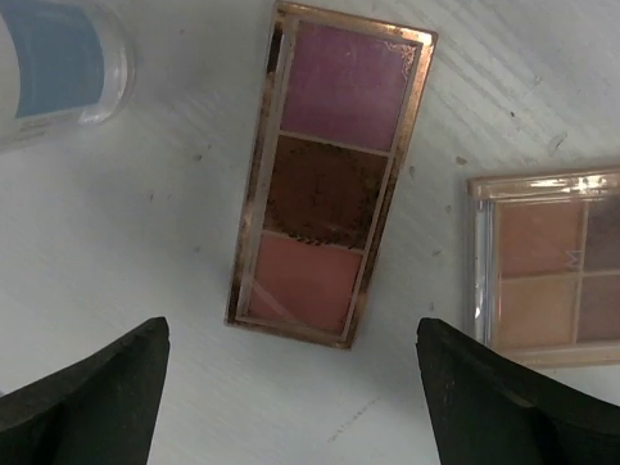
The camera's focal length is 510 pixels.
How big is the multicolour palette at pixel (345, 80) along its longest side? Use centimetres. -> About 10.5 cm
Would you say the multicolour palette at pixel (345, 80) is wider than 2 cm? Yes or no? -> Yes
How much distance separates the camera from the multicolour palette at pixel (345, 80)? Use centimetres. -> About 14.8 cm
